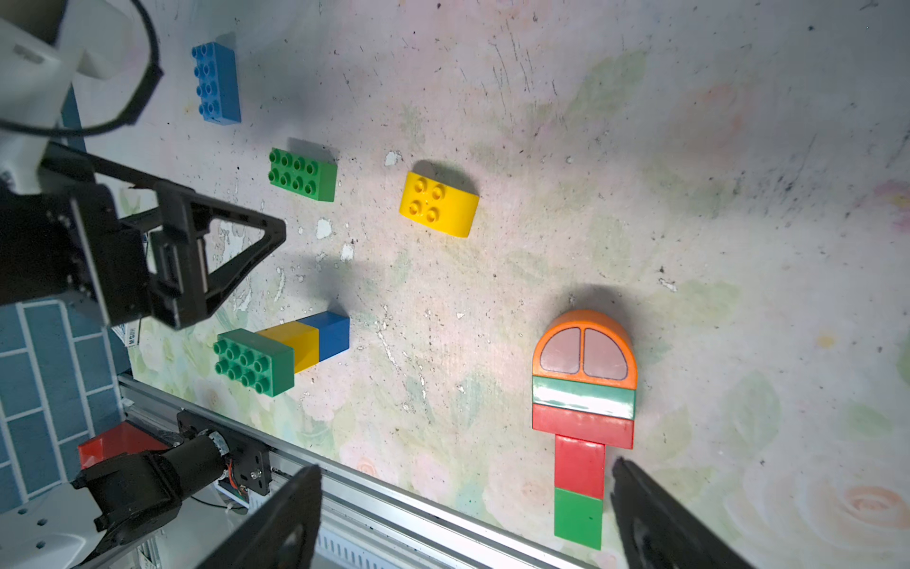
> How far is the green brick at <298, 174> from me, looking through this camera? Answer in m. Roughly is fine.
0.29 meters
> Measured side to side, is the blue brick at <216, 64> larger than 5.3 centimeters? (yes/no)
No
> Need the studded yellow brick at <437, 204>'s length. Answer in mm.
58 millimeters
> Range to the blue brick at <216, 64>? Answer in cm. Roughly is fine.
32 centimeters
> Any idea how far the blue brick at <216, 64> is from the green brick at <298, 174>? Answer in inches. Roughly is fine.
6 inches
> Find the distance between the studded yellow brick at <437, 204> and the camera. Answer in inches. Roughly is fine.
9 inches
